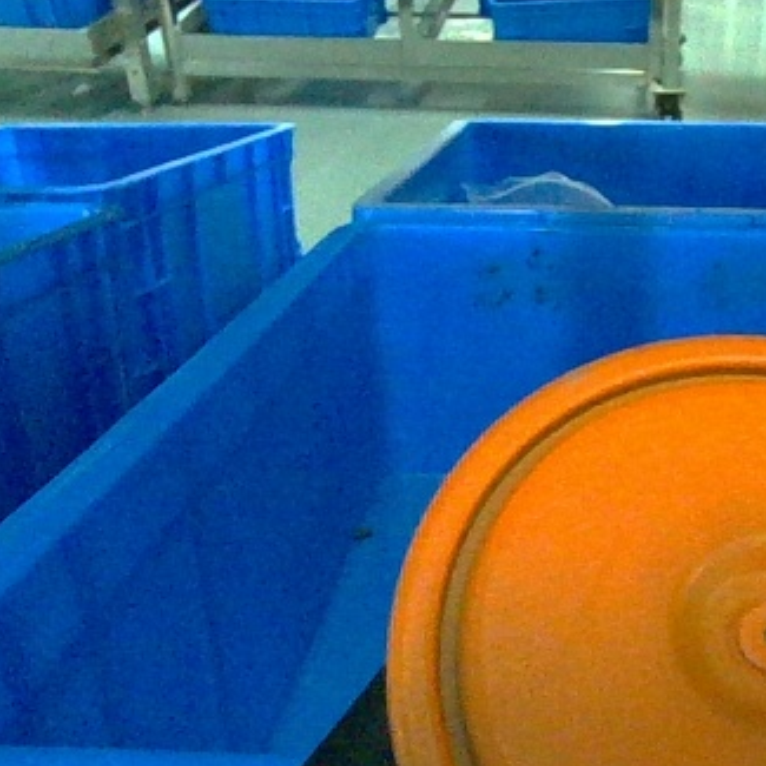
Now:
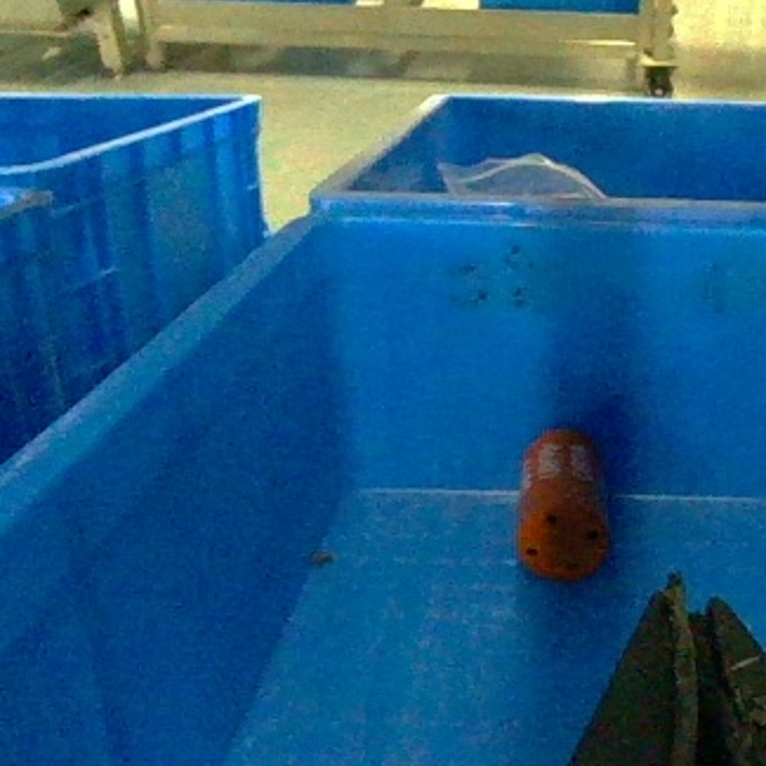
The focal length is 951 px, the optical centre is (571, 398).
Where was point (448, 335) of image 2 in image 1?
[477, 330]
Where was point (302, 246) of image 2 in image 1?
[347, 250]
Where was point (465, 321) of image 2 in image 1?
[492, 317]
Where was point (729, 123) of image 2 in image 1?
[732, 142]
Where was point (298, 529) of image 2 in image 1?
[345, 500]
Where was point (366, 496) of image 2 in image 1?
[401, 479]
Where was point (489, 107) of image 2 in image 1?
[507, 131]
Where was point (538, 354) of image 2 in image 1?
[558, 347]
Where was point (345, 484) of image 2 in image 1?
[384, 467]
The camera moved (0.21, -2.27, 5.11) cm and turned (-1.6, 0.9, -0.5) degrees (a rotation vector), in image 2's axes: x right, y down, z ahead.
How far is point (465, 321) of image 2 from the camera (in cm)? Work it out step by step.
Match in image 1: (492, 317)
Lens distortion: small
Corrected for the turn = (492, 317) rotated by (1.6, -0.9, 0.5) degrees = (478, 289)
Disparity in y = 289 - 321 = -32 px
Pixels from centre = 289 - 398 = -109 px
Depth = (focal length × move down - pixels from centre × move ahead) / disparity = (951 × (-2.27) - (-109) × 5.11) / (-32) = (-2158.77 - (-556.99)) / (-32) = -1601.78 / (-32) = 50.1 cm
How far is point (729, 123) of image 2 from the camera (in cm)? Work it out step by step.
Match in image 1: (732, 142)
Lens distortion: small
Corrected for the turn = (732, 142) rotated by (1.6, -0.9, 0.5) degrees = (720, 115)
Disparity in x = 720 - 729 = -9 px, too small to triangulate
Depth by eye ≈ 91.2 cm
